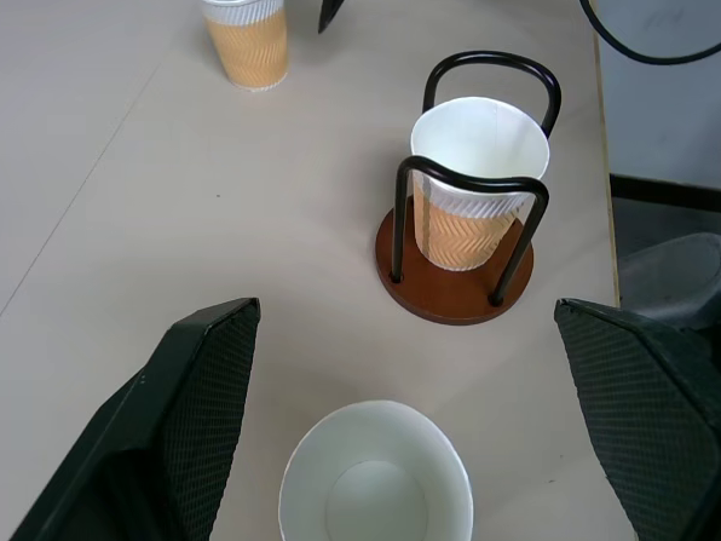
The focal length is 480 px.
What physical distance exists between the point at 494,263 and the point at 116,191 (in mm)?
293

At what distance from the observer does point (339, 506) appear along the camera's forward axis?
25.1cm

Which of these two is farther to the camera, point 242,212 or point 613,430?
point 242,212

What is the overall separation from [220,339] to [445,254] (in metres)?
0.232

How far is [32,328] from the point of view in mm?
322

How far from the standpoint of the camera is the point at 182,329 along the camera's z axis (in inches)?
3.09

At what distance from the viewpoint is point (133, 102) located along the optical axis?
1.385ft

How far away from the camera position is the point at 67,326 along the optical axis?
321mm

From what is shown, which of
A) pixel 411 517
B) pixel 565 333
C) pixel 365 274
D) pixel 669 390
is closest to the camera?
pixel 669 390

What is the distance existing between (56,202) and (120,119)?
0.094 metres

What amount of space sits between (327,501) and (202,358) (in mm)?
209

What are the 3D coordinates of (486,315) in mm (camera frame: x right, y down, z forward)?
(80, 28, 301)

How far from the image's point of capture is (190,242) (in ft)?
1.139

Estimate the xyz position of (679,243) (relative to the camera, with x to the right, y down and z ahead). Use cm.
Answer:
(32.2, -2.7, 48.0)

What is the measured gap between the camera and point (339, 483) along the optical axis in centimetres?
25.3

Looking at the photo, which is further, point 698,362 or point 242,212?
point 242,212

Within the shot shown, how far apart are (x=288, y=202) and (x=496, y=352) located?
0.183m

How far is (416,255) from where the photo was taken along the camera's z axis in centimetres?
32.3

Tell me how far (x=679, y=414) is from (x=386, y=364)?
0.240m

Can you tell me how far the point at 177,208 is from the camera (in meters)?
0.363

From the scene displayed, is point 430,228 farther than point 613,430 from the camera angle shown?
Yes

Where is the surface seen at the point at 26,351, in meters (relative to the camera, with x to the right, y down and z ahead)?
(-0.224, 0.054, 0.314)

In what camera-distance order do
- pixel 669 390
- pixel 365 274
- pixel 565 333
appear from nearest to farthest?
pixel 669 390, pixel 565 333, pixel 365 274
